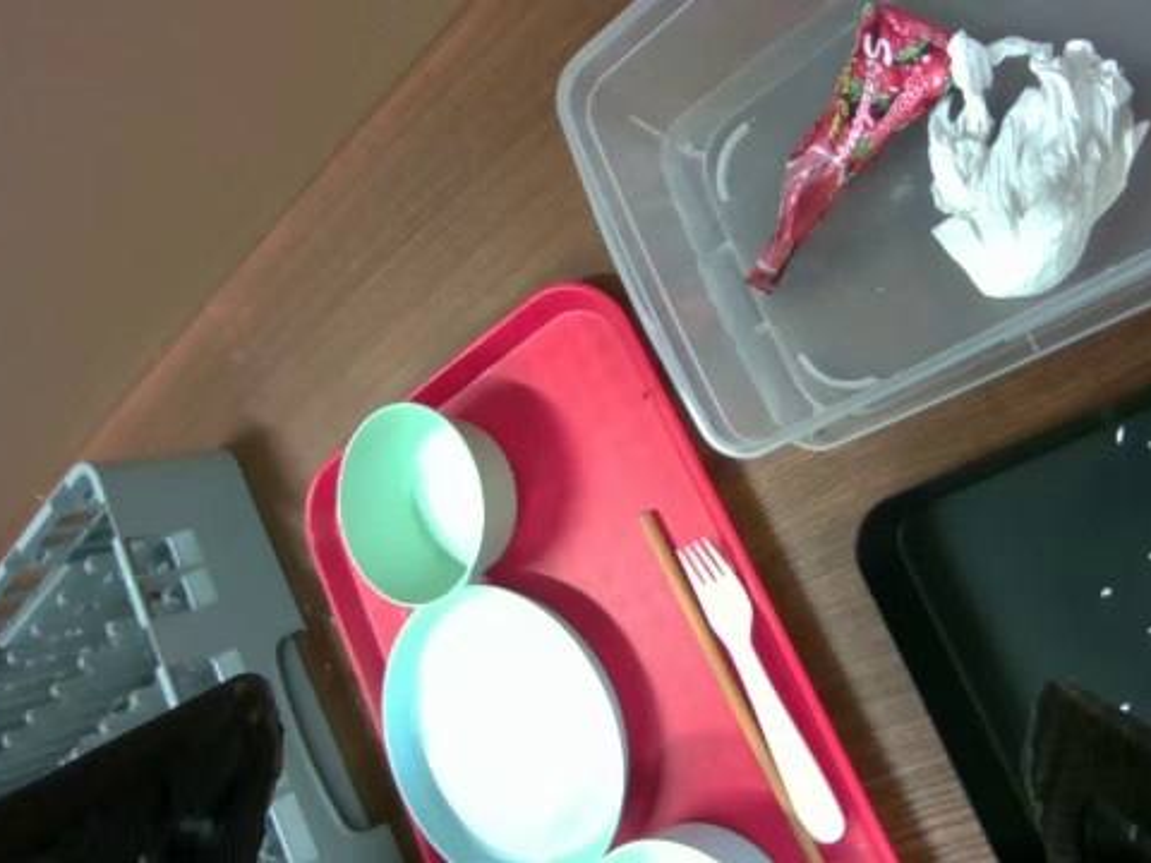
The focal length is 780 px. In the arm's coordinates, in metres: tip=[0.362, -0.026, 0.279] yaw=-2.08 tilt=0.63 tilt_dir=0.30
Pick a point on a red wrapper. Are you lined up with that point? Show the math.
Red wrapper: pixel (895, 73)
Going straight down, the gripper lands at: (956, 505)
Offset right in the image: about -0.023 m
Offset up in the image: about 0.191 m
Image right, in the arm's axes = (cos(yaw), sin(yaw)) = (cos(-2.08), sin(-2.08)) = (-0.487, -0.873)
Image up, in the arm's axes = (-sin(yaw), cos(yaw)) = (0.873, -0.487)
Move = offset right * image right + offset up * image up = -0.023 * (-0.487, -0.873) + 0.191 * (0.873, -0.487) = (0.178, -0.073) m
Goal = tip + move = (0.362, -0.026) + (0.178, -0.073) = (0.540, -0.099) m
Length of the move = sqrt(0.178^2 + (-0.073)^2) = 0.192 m
Lined up (within 0.02 m)? 0.192 >= 0.02, so no
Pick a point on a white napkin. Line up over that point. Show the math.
White napkin: pixel (1025, 190)
Going straight down, the gripper lands at: (956, 505)
Offset right in the image: about 0.029 m
Offset up in the image: about 0.126 m
Image right, in the arm's axes = (cos(yaw), sin(yaw)) = (cos(-2.08), sin(-2.08)) = (-0.487, -0.873)
Image up, in the arm's axes = (-sin(yaw), cos(yaw)) = (0.873, -0.487)
Move = offset right * image right + offset up * image up = 0.029 * (-0.487, -0.873) + 0.126 * (0.873, -0.487) = (0.096, -0.087) m
Goal = tip + move = (0.362, -0.026) + (0.096, -0.087) = (0.458, -0.113) m
Length of the move = sqrt(0.096^2 + (-0.087)^2) = 0.130 m
Lined up before moving (within 0.02 m)? 0.130 >= 0.02, so no
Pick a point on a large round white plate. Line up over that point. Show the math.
Large round white plate: pixel (502, 717)
Going straight down, the gripper lands at: (956, 505)
Offset right in the image: about -0.262 m
Offset up in the image: about -0.146 m
Image right, in the arm's axes = (cos(yaw), sin(yaw)) = (cos(-2.08), sin(-2.08)) = (-0.487, -0.873)
Image up, in the arm's axes = (-sin(yaw), cos(yaw)) = (0.873, -0.487)
Move = offset right * image right + offset up * image up = -0.262 * (-0.487, -0.873) + (-0.146) * (0.873, -0.487) = (0.000, 0.300) m
Goal = tip + move = (0.362, -0.026) + (0.000, 0.300) = (0.362, 0.274) m
Length of the move = sqrt(0.000^2 + 0.300^2) = 0.300 m
Lined up before moving (within 0.02 m)? 0.300 >= 0.02, so no
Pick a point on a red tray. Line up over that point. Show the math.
Red tray: pixel (550, 384)
Going straight down, the gripper lands at: (956, 505)
Offset right in the image: about -0.225 m
Offset up in the image: about 0.059 m
Image right, in the arm's axes = (cos(yaw), sin(yaw)) = (cos(-2.08), sin(-2.08)) = (-0.487, -0.873)
Image up, in the arm's axes = (-sin(yaw), cos(yaw)) = (0.873, -0.487)
Move = offset right * image right + offset up * image up = -0.225 * (-0.487, -0.873) + 0.059 * (0.873, -0.487) = (0.161, 0.168) m
Goal = tip + move = (0.362, -0.026) + (0.161, 0.168) = (0.523, 0.142) m
Length of the move = sqrt(0.161^2 + 0.168^2) = 0.233 m
Lined up before moving (within 0.02 m)? 0.233 >= 0.02, so no
